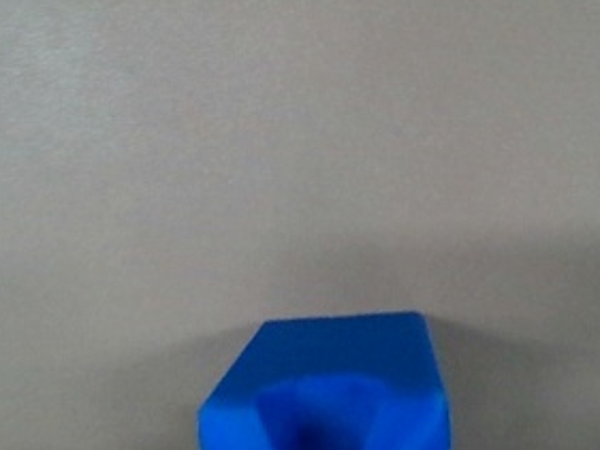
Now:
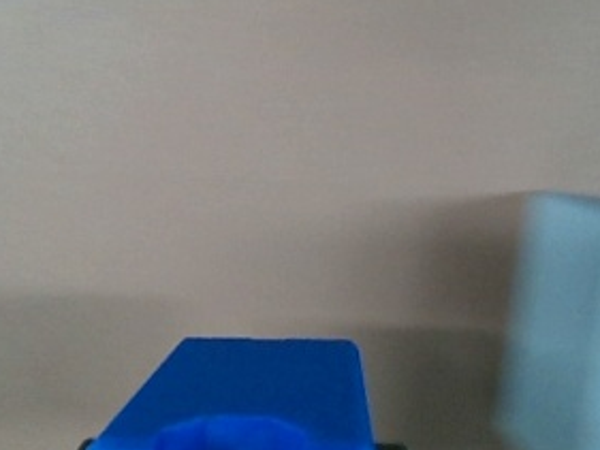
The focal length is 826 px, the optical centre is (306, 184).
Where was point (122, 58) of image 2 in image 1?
[507, 68]
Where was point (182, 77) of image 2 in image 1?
[589, 78]
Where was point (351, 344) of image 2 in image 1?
moved
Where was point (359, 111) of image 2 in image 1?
out of view
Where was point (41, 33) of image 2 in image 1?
[397, 54]
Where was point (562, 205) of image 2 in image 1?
out of view
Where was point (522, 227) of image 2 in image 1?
out of view
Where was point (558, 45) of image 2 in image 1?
out of view
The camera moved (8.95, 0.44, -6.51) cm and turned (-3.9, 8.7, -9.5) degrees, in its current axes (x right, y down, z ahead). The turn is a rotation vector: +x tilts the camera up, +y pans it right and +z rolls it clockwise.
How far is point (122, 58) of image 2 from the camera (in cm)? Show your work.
Match in image 1: (507, 68)
Lens distortion: small
Corrected for the turn = (507, 68) rotated by (3.9, -8.7, 9.5) degrees = (400, 38)
Disparity in x = 400 - 122 = 278 px
Pixels from centre = 400 - 306 = 94 px
Depth = (focal length * move right - pixels from centre * move ahead) / disparity = (826 * 8.95 - 94 * (-6.51)) / 278 = (7392.7 - (-611.94)) / 278 = 8004.64 / 278 = 28.8 cm
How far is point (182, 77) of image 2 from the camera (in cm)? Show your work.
Match in image 1: (589, 78)
Lens distortion: small
Corrected for the turn = (589, 78) rotated by (3.9, -8.7, 9.5) degrees = (475, 63)
Disparity in x = 475 - 182 = 293 px
Pixels from centre = 475 - 306 = 169 px
Depth = (focal length * move right - pixels from centre * move ahead) / disparity = (826 * 8.95 - 169 * (-6.51)) / 293 = (7392.7 - (-1100.19)) / 293 = 8492.89 / 293 = 29.0 cm
